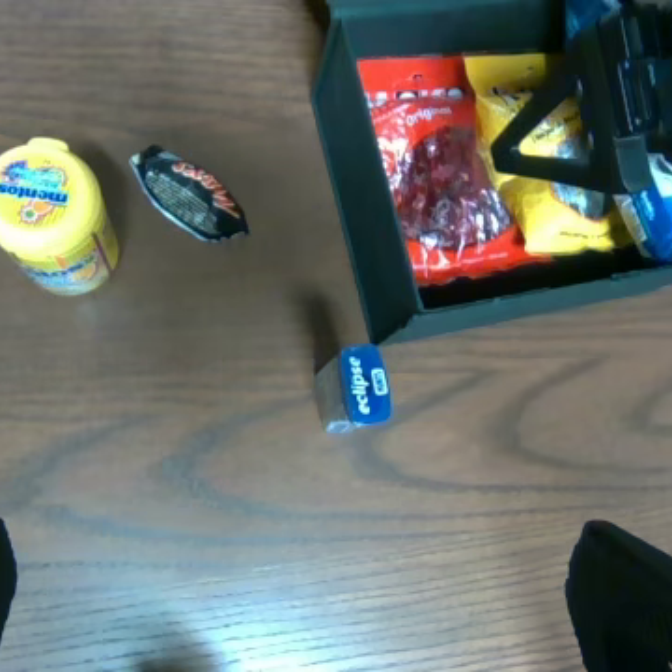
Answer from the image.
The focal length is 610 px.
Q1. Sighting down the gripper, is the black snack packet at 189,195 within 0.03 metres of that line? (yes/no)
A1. No.

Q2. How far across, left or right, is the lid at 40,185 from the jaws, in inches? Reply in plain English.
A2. The TCP must translate sideways to align with the lid at 40,185, by 4.5 inches to the left.

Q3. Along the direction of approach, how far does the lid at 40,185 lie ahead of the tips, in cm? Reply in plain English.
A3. Counting only the direction the gripper points, the lid at 40,185 is ahead of the jaw tips by 21.4 centimetres.

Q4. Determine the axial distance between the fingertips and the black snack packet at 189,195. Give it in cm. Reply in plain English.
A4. The approach depth from the fingertips to the black snack packet at 189,195 is about 30.4 centimetres.

